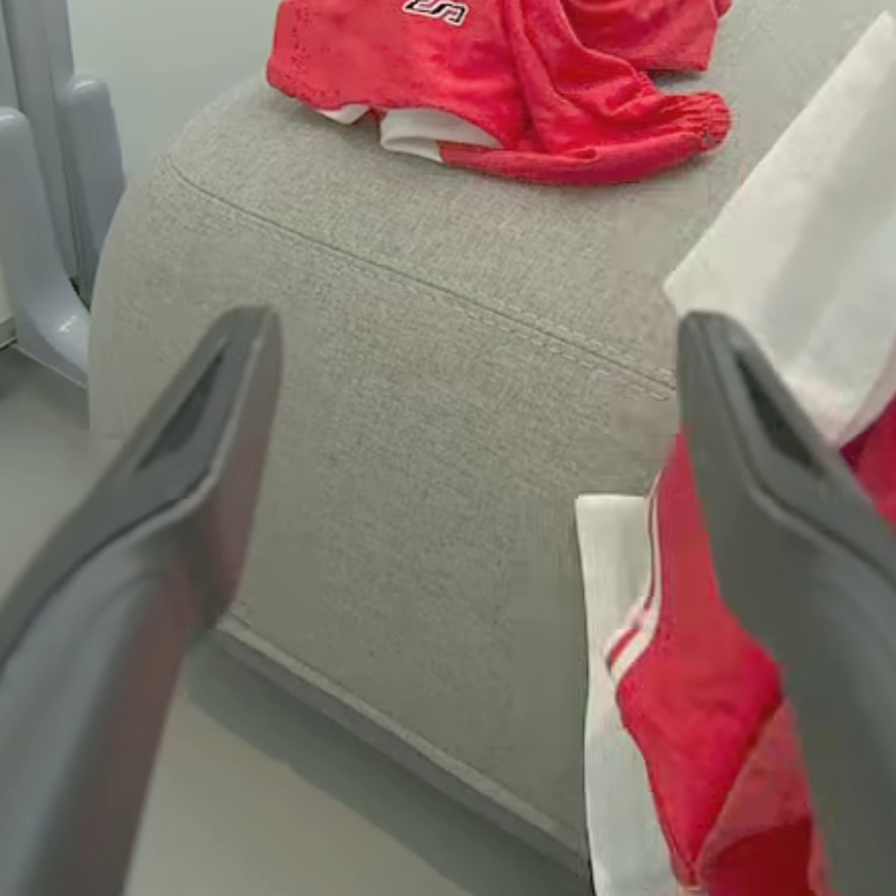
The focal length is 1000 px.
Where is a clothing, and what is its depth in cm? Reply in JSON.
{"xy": [489, 31], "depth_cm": 39.9}
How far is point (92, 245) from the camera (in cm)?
77.8
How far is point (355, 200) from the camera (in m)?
0.413
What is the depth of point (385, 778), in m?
0.582
